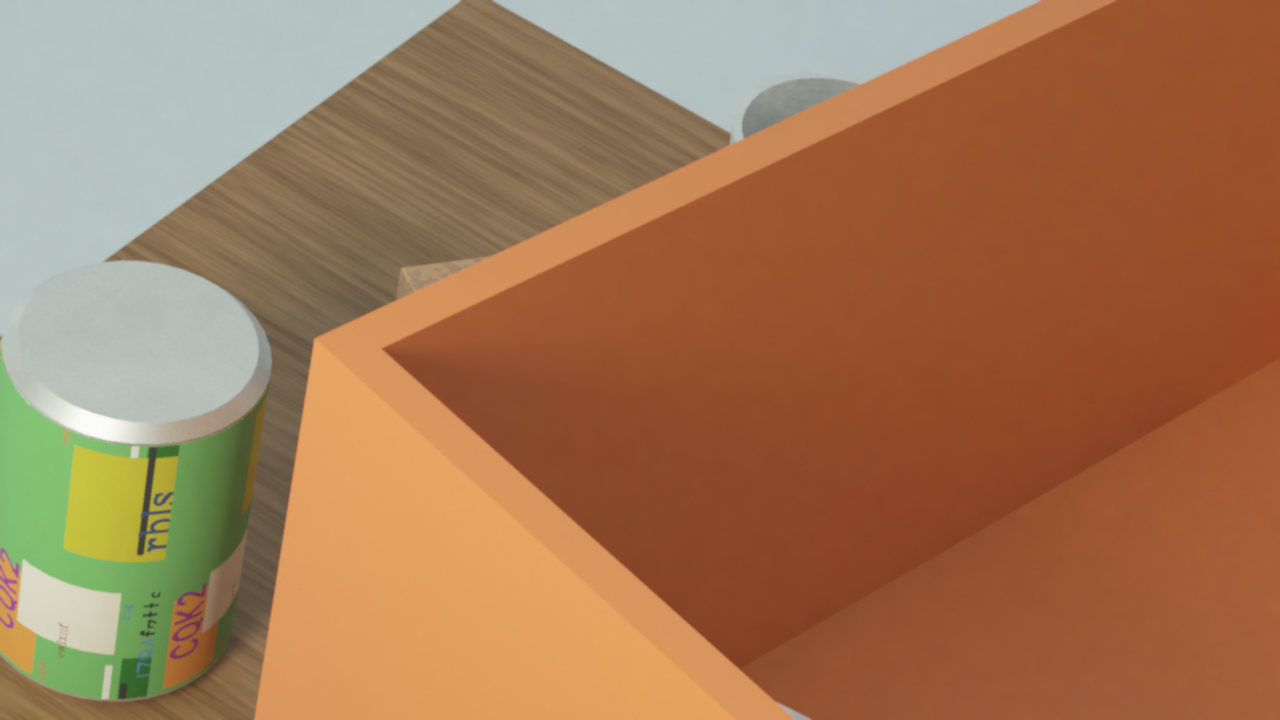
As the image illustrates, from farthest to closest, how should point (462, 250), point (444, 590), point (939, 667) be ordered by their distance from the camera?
1. point (462, 250)
2. point (939, 667)
3. point (444, 590)

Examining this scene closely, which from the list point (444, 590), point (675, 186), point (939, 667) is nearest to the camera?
point (444, 590)

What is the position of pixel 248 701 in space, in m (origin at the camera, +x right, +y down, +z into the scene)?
(-0.113, 0.099, 1.156)

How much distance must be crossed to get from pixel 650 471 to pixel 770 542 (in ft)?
0.290

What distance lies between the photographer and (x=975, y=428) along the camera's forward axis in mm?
1212

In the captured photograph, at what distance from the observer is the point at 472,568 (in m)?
0.935

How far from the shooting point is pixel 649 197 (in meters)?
1.009

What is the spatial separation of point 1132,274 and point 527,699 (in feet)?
1.158

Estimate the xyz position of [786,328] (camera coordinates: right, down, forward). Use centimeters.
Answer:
(4.0, -0.9, 108.7)

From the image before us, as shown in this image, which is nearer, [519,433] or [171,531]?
[519,433]

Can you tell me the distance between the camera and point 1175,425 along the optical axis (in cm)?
131.4

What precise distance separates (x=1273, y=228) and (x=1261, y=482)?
0.277 feet

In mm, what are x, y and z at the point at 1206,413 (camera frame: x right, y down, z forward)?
(187, 18, 1321)

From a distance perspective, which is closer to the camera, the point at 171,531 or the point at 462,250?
the point at 171,531

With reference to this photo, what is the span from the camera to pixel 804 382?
3.655ft

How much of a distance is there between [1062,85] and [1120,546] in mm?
205

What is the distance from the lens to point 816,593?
3.947ft

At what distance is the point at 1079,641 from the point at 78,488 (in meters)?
0.326

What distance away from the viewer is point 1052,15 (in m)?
1.097

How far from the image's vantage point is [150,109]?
268.6 centimetres

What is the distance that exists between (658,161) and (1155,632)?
0.834ft

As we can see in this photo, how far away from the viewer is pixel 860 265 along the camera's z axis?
43.13 inches
